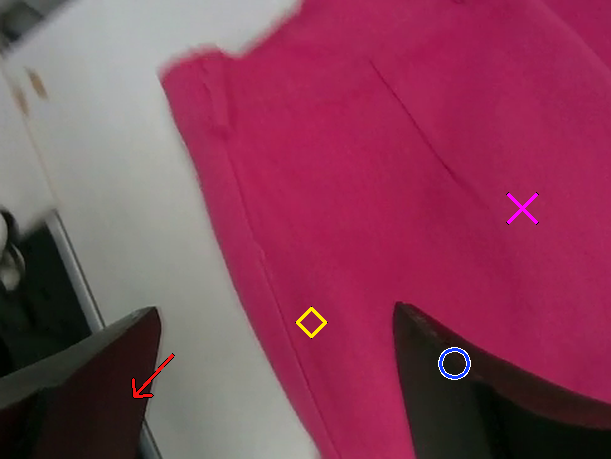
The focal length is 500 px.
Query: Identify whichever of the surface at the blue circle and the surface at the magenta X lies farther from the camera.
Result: surface at the magenta X
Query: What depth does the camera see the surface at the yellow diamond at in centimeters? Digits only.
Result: 28.4
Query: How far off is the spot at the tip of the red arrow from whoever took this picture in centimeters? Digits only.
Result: 12.1
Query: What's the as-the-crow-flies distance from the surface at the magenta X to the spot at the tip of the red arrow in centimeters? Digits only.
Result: 22.1
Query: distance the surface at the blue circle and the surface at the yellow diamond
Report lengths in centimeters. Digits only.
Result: 19.1
